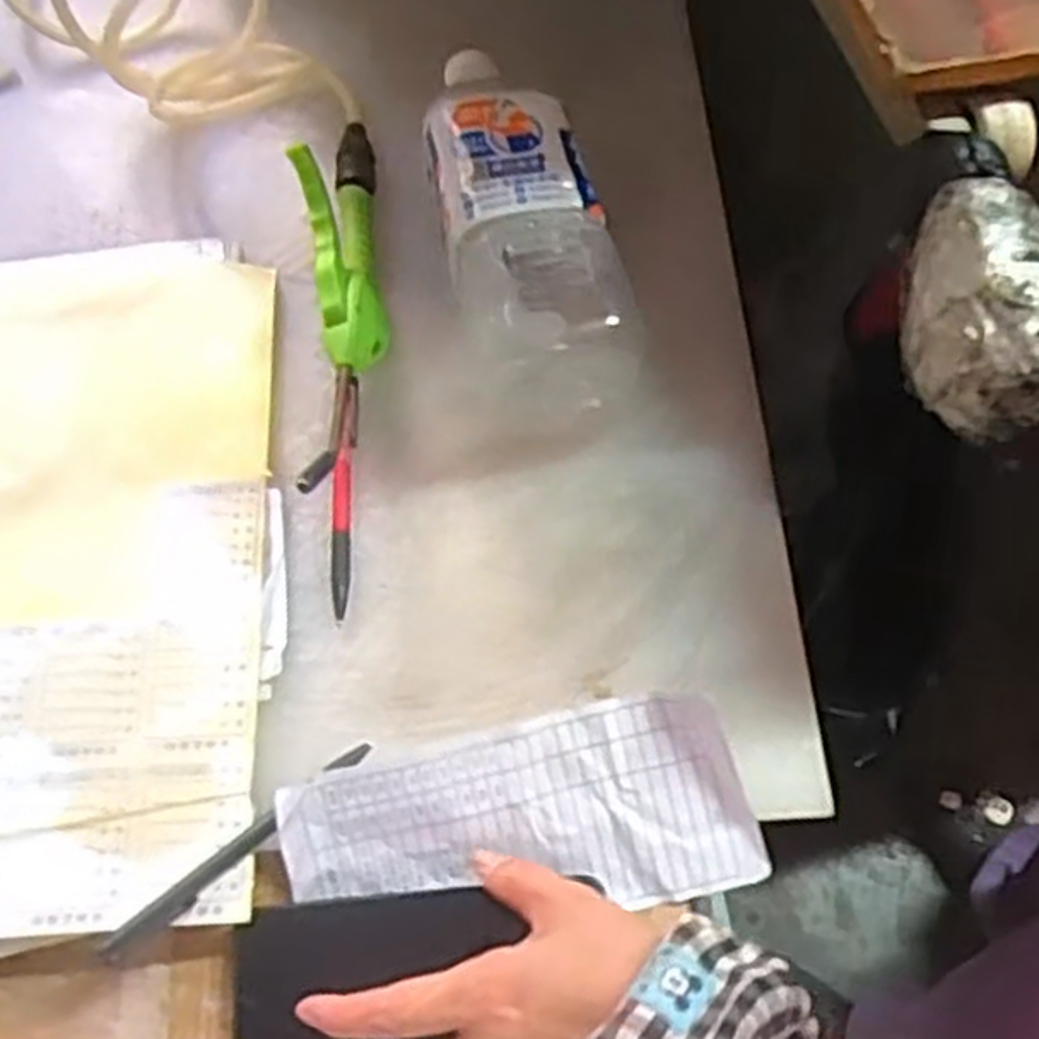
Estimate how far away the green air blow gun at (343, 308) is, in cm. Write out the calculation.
Edge pixels: (299, 143), (311, 491)
True span ≈ 18.4 cm
Span in the image = √((311 - 299)² + (491 - 143)²) = 348 px
Focal length ≈ 1110 px
Distance = focal length · true span / span in the image = 1110 · 18.4 / 348 = 58.7 cm
